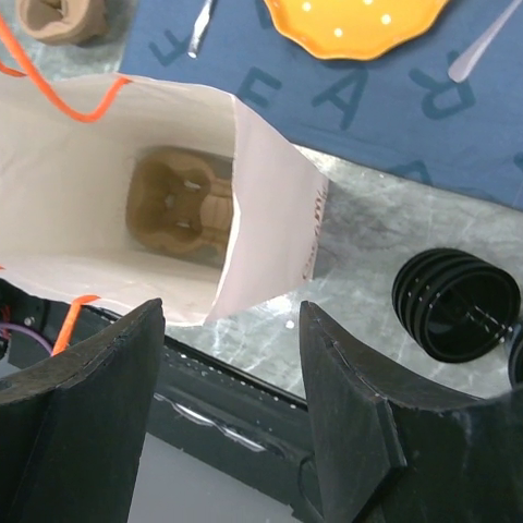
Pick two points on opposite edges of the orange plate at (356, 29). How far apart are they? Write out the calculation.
True size ≈ 14.2 cm
Edges: (277, 29), (427, 29)
Size in pixels = 427 − 277 = 150 px
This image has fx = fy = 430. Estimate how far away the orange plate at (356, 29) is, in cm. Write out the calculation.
Distance from the camera = focal length × true size / size in pixels = 430 × 14.2 / 150 = 40.7 cm
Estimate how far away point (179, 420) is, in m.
0.52
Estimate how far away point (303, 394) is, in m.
0.47
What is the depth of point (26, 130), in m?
0.32
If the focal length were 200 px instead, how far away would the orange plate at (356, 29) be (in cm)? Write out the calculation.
Distance from the camera = focal length × true size / size in pixels = 200 × 14.2 / 150 = 18.9 cm
